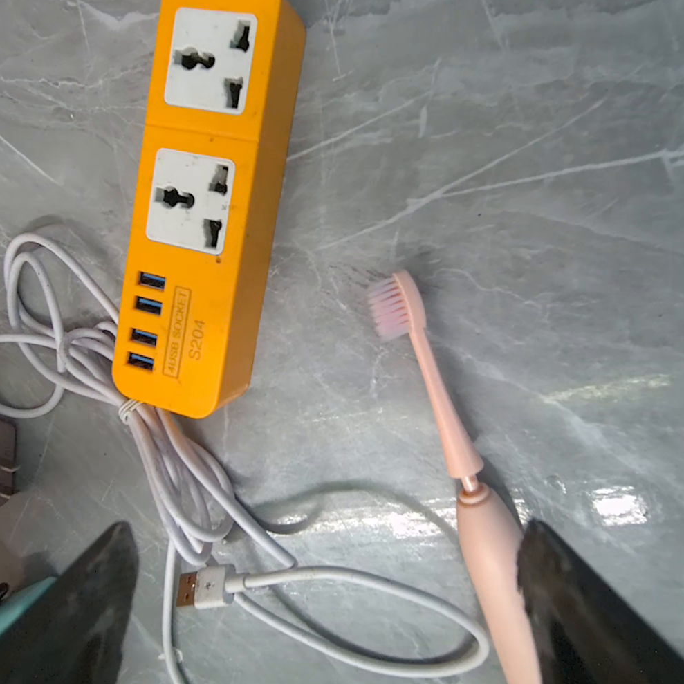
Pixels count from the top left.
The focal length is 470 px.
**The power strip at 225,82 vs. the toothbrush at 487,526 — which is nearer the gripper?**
the toothbrush

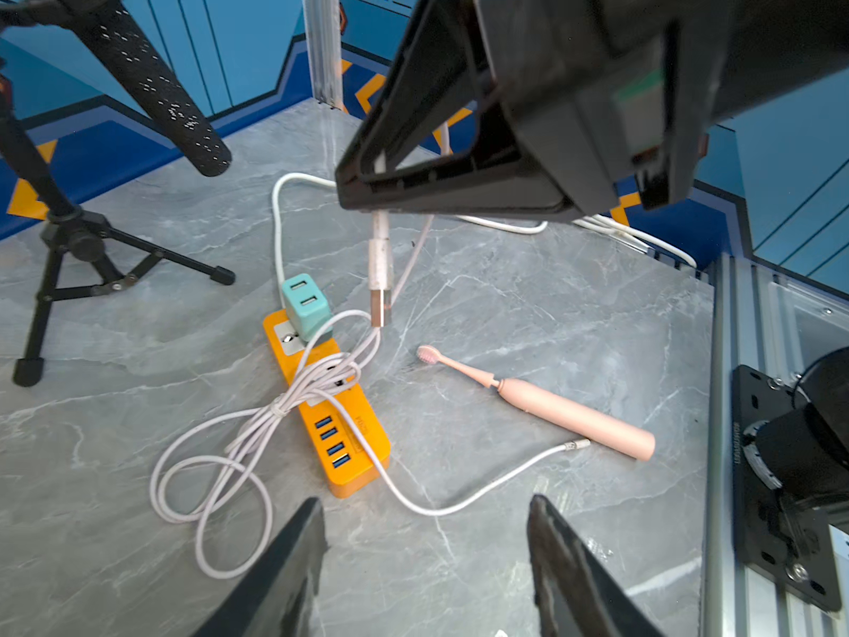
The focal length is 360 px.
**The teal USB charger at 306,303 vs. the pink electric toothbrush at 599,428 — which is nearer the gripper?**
the teal USB charger

